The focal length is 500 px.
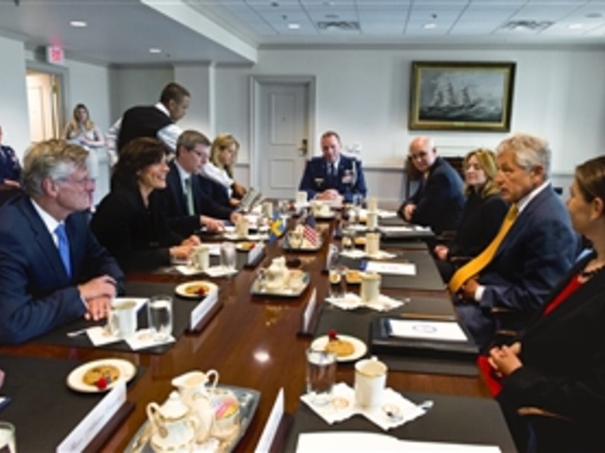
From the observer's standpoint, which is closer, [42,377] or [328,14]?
[42,377]

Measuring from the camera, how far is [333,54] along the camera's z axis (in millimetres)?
7578

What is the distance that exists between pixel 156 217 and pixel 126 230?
37 centimetres

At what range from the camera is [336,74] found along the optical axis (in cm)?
763

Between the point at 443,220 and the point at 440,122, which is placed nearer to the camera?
the point at 443,220

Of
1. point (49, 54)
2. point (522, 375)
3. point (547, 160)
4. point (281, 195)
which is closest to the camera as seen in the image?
point (522, 375)

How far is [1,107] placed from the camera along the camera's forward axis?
603cm

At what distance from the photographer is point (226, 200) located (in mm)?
3911

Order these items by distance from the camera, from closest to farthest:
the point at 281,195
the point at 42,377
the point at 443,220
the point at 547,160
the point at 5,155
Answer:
the point at 42,377
the point at 547,160
the point at 443,220
the point at 5,155
the point at 281,195

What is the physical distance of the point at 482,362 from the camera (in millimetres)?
1671

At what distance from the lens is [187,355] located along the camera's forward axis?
4.14 ft

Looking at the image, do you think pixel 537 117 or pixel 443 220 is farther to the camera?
pixel 537 117

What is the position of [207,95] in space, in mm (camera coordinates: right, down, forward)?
(-1452, -2006, 7649)

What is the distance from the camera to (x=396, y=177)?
25.3 feet

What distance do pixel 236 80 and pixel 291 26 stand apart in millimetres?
1595

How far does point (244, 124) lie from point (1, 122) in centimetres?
332

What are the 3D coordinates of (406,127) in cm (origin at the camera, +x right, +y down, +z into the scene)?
(158, -150, 760)

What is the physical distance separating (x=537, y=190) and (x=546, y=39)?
6009mm

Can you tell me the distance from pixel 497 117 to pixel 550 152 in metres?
5.67

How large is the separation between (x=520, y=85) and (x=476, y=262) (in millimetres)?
5947

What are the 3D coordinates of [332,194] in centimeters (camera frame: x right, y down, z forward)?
(25, -26, 415)

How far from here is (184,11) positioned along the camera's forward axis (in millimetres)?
4969

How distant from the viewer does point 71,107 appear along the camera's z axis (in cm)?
768
